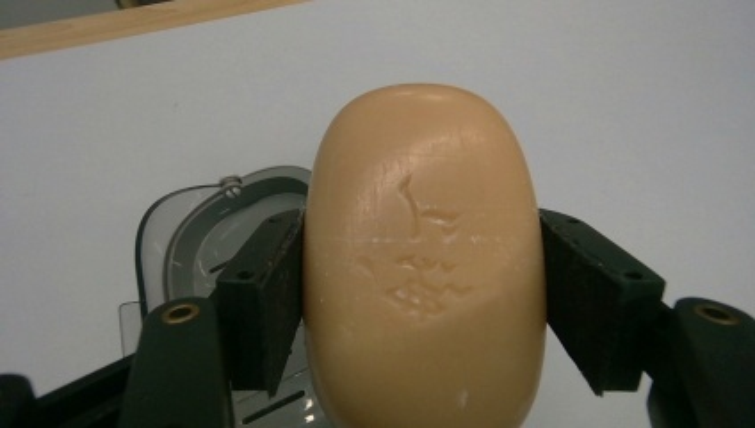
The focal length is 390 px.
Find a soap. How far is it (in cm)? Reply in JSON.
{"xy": [426, 273], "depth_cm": 7.2}
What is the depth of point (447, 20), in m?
0.330
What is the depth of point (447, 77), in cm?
29.2
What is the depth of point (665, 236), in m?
0.229
